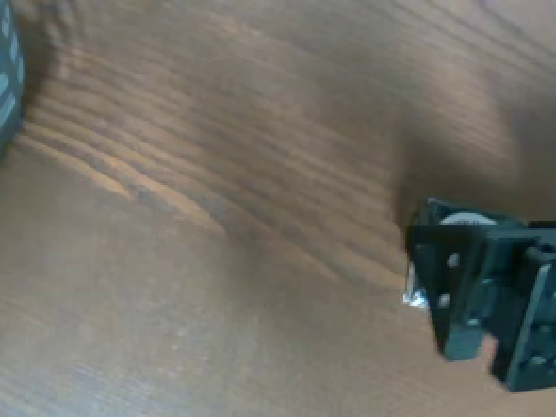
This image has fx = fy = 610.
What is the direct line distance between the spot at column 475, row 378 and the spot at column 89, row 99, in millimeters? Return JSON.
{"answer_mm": 299}
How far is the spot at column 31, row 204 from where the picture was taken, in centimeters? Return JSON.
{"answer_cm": 37}
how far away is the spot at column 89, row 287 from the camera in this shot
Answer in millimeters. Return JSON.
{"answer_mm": 359}
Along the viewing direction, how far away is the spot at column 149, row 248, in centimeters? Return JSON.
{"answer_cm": 37}
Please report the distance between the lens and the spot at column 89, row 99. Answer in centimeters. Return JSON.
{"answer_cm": 39}
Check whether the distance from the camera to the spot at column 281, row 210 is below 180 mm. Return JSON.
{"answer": false}
